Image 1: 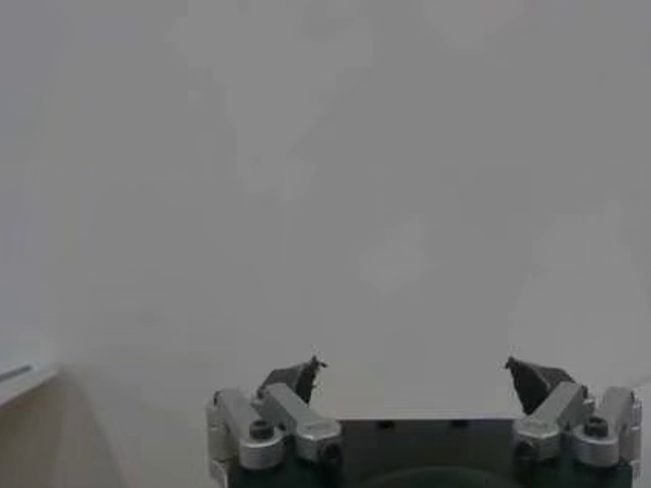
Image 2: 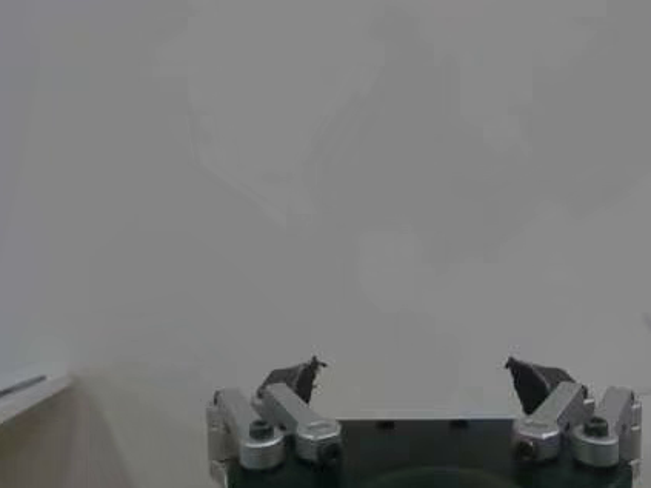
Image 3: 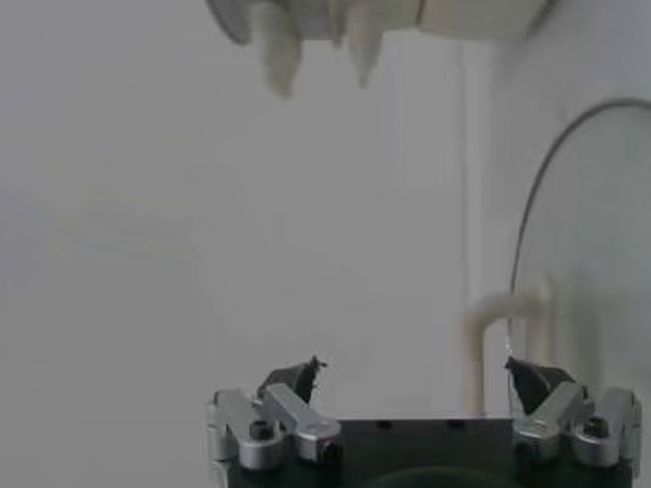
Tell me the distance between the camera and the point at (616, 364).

23.4 centimeters

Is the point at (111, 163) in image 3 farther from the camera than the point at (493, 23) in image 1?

yep

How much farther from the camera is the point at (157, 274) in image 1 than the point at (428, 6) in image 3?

29.5 centimeters

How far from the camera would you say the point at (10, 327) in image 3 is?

60.6 centimeters

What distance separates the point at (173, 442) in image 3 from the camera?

59.1 centimeters

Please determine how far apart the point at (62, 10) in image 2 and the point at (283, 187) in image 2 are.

30.7 centimeters

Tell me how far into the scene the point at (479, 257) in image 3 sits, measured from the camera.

53.3 centimeters

